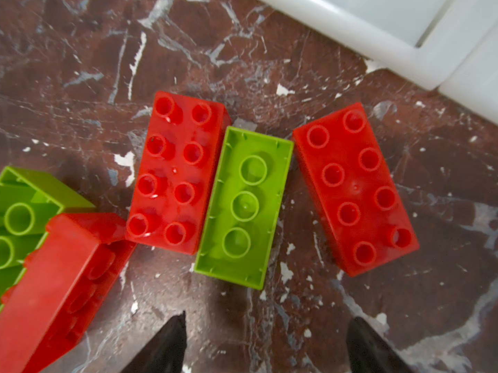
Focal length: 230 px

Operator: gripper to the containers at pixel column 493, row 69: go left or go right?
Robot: Right.
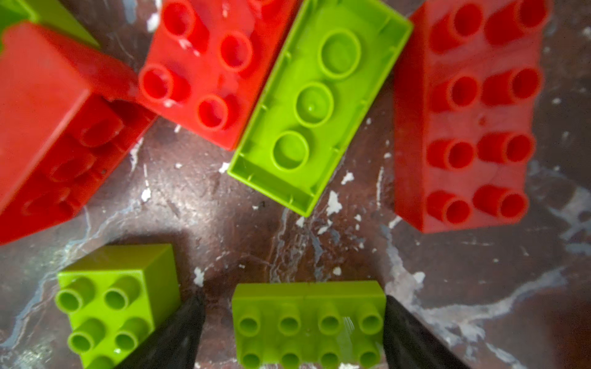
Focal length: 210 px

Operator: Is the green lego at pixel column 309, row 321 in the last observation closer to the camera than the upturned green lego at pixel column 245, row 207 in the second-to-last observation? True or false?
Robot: True.
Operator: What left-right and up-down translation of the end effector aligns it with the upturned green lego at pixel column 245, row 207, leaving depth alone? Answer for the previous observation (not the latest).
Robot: Left by 1cm, then up by 3cm.
